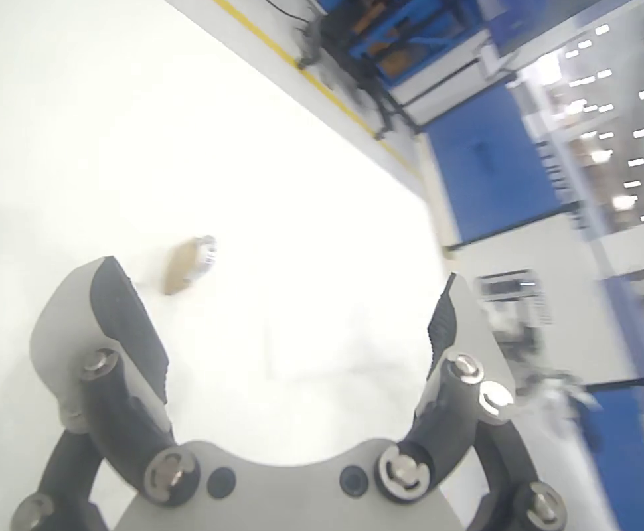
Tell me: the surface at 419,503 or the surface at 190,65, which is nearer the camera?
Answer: The surface at 419,503.
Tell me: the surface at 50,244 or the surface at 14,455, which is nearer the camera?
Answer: The surface at 14,455.
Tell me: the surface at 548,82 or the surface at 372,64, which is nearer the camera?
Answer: The surface at 372,64.
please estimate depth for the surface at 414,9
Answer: 92.1 inches.
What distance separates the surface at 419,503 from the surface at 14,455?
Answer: 9.1 inches.
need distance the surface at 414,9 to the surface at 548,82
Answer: 84.9 inches.
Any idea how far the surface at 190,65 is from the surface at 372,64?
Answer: 111.2 inches.
